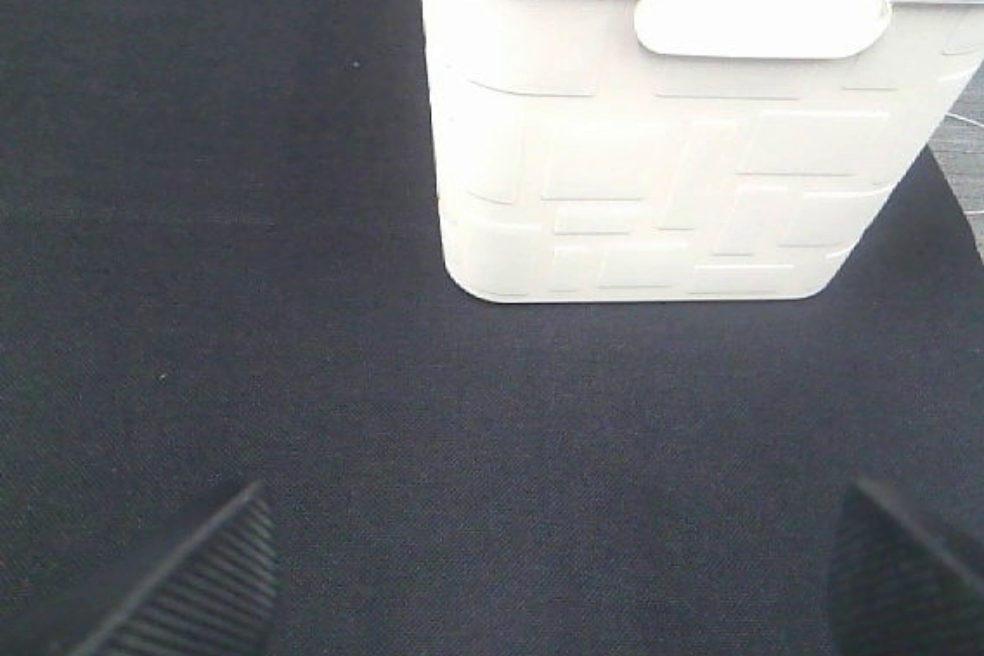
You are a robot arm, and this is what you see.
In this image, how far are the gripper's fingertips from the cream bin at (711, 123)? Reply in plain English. Distance from the fingertips to the cream bin at (711, 123): 25.8cm.
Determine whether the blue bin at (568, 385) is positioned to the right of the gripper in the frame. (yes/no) There isn't a blue bin in this view.
